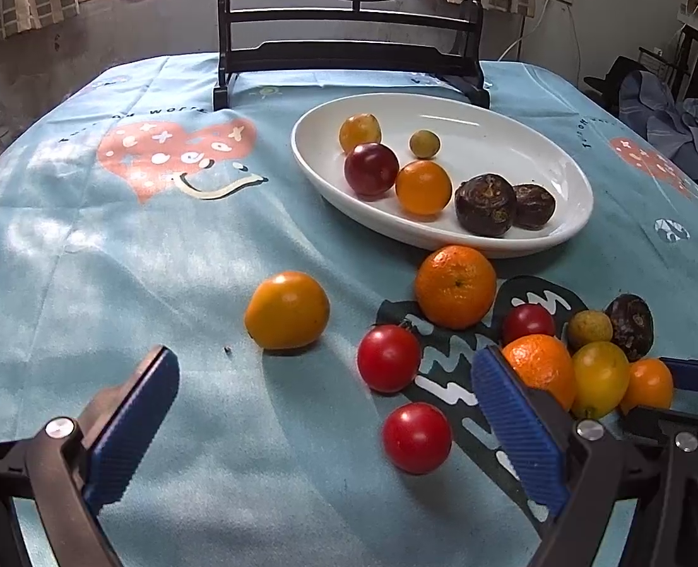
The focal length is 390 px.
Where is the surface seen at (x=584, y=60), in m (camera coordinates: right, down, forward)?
(0.893, -0.784, 1.064)

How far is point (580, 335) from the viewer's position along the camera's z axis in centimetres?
19.8

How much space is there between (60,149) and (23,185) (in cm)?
6.0

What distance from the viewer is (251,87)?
0.460 metres

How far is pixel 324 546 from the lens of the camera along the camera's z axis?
0.426ft

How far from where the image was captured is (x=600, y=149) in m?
0.394

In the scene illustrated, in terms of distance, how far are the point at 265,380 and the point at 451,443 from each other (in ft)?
0.301

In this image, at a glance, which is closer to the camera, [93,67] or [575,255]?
[575,255]

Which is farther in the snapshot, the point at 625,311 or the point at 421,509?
the point at 625,311

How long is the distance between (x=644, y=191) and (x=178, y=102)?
1.847ft

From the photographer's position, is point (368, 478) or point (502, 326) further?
point (502, 326)

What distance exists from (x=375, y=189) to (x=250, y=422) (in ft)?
0.586

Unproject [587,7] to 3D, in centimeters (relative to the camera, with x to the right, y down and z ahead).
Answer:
(88.5, -94.0, 91.9)

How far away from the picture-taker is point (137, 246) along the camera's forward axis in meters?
0.229

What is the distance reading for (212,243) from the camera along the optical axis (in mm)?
240

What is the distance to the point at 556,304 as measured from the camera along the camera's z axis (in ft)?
0.740

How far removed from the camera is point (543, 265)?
0.839 ft

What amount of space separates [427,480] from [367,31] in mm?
1138

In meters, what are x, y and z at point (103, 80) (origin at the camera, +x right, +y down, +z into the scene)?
(-0.396, -0.320, 0.470)

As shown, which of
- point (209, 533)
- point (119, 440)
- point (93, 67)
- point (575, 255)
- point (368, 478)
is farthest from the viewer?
point (93, 67)

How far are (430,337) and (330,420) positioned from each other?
0.230 ft

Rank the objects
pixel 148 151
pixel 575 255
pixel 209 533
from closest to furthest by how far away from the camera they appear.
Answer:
1. pixel 209 533
2. pixel 575 255
3. pixel 148 151

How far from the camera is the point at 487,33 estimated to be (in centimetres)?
95.9
